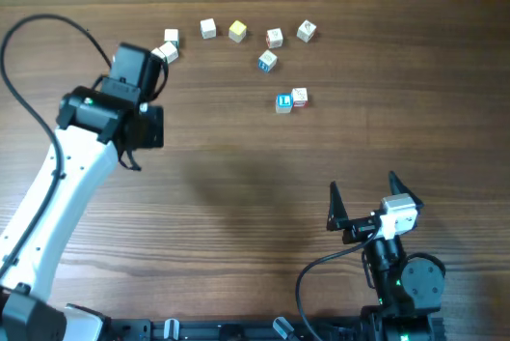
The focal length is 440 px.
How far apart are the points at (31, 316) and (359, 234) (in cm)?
48.2
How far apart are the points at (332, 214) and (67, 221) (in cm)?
45.4
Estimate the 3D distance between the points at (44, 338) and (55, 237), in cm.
9.8
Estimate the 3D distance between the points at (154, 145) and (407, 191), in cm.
40.7
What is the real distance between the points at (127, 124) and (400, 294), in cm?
43.6
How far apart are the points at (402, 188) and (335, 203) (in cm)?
11.1
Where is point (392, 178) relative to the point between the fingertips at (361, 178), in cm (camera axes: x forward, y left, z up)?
-1.1, -4.9, 0.0
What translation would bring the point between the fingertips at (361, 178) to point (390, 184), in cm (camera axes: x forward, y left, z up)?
0.2, -5.1, -1.1
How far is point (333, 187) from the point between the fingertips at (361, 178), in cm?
5.5
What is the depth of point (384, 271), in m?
0.663
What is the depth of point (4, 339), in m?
0.434
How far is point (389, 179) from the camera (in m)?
0.741
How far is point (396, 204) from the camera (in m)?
0.738
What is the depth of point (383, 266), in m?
0.666
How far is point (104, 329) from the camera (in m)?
0.700
